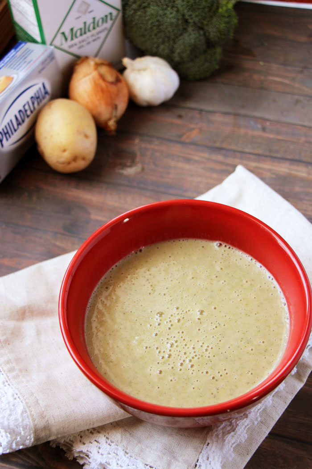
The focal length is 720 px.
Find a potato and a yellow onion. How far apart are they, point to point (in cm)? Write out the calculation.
Potato: at (66, 135), depth ≈ 64.2 cm
Yellow onion: at (99, 90), depth ≈ 67.0 cm
Offset across the image ≈ 5.3 cm
Depth offset = 67.0 - 64.2 = 2.8 cm
Distance = √(offset across the image² + depth offset²) = √(5.3² + 2.8²) = 6.0 cm
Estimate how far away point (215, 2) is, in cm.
69.6
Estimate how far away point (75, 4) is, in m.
0.666
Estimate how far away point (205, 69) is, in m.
0.727
